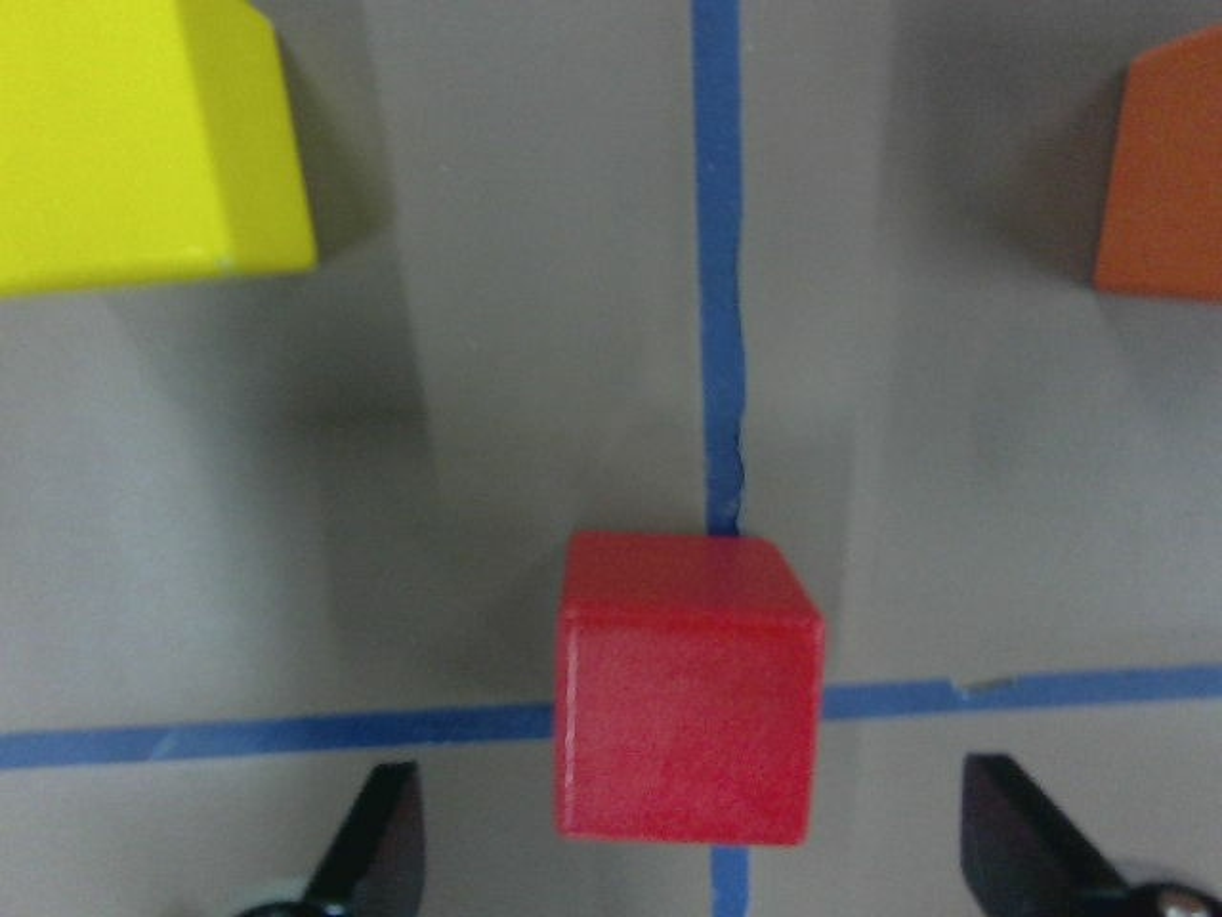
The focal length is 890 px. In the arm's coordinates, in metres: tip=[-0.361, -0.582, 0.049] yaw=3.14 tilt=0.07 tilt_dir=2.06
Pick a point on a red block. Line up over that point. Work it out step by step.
Red block: at (692, 688)
Where the gripper would land: (682, 765)
Error right in the image ≈ 0.002 m
Error up in the image ≈ 0.016 m
Image right, in the arm's axes = (cos(yaw), sin(yaw)) = (cos(3.14), sin(3.14)) = (-1.000, 0.002)
Image up, in the arm's axes = (-sin(yaw), cos(yaw)) = (-0.002, -1.000)
Move = error right × image right + error up × image up = 0.002 × (-1.000, 0.002) + 0.016 × (-0.002, -1.000) = (-0.002, -0.016) m
New position = tip + move = (-0.361, -0.582) + (-0.002, -0.016) = (-0.363, -0.598) m
Length of the move = √((-0.002)² + (-0.016)²) = 0.016 m
Already lined up (within 0.02 m)? 0.016 < 0.02, so yes
